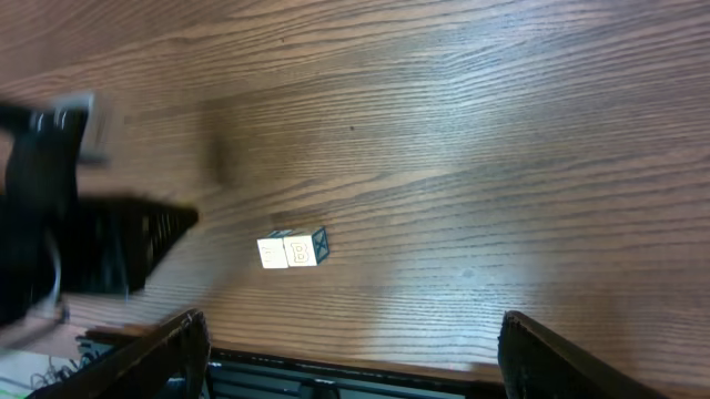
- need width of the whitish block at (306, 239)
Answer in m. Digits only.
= 0.042
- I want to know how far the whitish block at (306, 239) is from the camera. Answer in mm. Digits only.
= 331
